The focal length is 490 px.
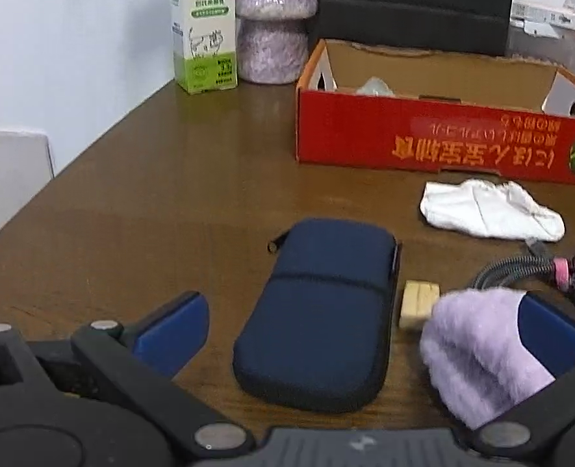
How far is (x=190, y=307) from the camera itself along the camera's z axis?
0.131 m

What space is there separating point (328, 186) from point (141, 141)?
21.2 cm

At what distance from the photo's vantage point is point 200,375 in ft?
0.794

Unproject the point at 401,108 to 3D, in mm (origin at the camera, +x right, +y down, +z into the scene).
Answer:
(96, -106, 394)

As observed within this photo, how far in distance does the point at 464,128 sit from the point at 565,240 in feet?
0.435

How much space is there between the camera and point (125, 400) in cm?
7.7

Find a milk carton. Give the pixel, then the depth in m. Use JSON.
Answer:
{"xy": [204, 10], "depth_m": 0.564}

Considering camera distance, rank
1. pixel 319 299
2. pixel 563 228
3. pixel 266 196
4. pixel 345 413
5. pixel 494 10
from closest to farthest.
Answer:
1. pixel 345 413
2. pixel 319 299
3. pixel 563 228
4. pixel 266 196
5. pixel 494 10

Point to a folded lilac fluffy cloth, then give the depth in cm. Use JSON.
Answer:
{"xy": [481, 357], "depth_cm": 18.9}

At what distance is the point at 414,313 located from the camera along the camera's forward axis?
26.1 centimetres

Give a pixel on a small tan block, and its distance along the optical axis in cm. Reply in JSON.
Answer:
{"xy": [419, 303], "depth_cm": 26.7}

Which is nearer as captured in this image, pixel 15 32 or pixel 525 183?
pixel 525 183

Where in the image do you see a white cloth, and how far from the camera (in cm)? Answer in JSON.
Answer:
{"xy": [490, 211], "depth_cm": 35.1}

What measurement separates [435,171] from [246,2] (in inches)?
13.65

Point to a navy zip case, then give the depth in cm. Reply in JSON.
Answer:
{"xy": [321, 308], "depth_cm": 24.6}

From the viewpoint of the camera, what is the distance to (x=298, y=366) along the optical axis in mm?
217

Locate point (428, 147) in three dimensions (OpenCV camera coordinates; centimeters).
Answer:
(12.4, -7.5, 41.2)

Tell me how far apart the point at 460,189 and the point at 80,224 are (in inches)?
12.09

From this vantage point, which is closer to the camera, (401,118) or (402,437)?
(402,437)

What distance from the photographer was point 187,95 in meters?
0.610

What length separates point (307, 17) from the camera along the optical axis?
600 mm

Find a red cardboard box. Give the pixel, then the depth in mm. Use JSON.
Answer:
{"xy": [464, 143], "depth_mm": 404}

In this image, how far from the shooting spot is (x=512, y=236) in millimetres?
332
